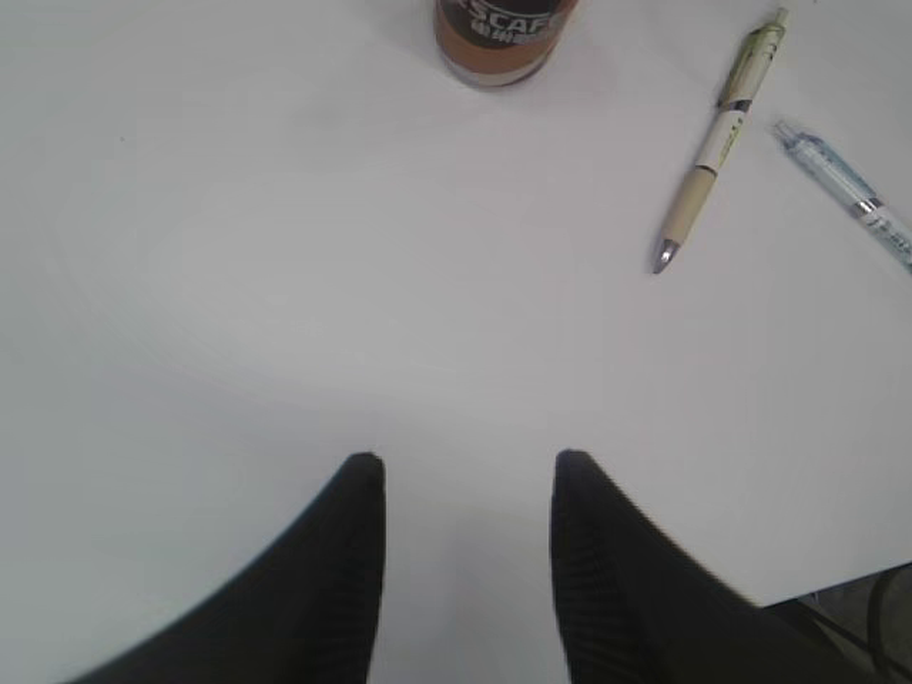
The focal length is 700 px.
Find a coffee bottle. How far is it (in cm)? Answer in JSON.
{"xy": [495, 42], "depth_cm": 28.5}
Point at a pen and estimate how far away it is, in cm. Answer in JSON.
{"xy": [758, 50], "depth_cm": 34.0}
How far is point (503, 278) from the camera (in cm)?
32.3
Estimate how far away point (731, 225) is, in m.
0.341
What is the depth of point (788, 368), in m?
0.336
